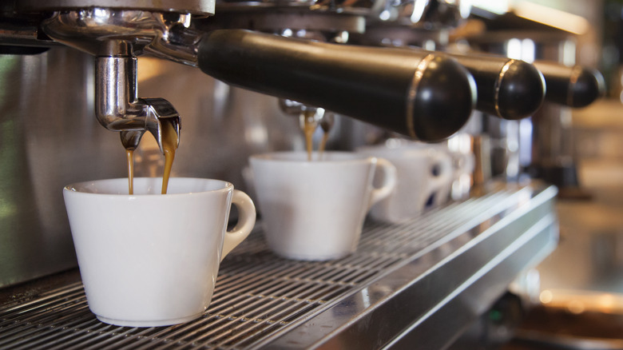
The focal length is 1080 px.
Q: Test: the portafilter spout at (x=121, y=64) width greater than 0.1 m?
a) No
b) Yes
A: a
Q: How long is the portafilter spout at (x=121, y=64) from one end to the other?
a) 0.07 m
b) 0.13 m
A: a
Q: Would you mind estimating how wide the white espresso cup at (x=152, y=244) is?
a) 0.09 m
b) 0.06 m
A: b
Q: Edge to edge, how wide is the second white cup at (x=316, y=200)?
a) 0.04 m
b) 0.07 m
c) 0.14 m
A: b
Q: depth of the portafilter spout at (x=121, y=64)
a) 0.23 m
b) 0.46 m
A: b
Q: What is the distance between the camera and the black lever handle at (x=347, y=80)?
a) 0.25 m
b) 0.38 m
c) 0.16 m
d) 0.59 m
A: b
